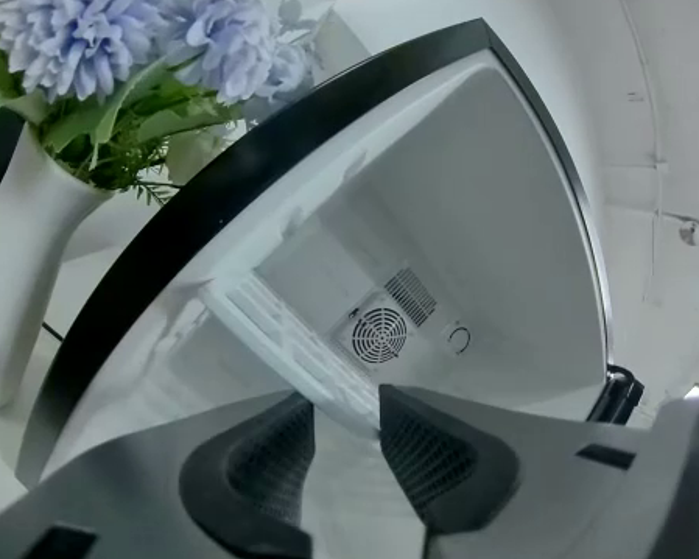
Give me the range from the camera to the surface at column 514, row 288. 22.3 centimeters
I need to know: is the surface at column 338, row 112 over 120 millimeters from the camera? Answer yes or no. no
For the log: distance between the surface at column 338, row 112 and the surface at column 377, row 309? 25.7 centimeters
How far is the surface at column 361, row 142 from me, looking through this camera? 8.3 centimeters
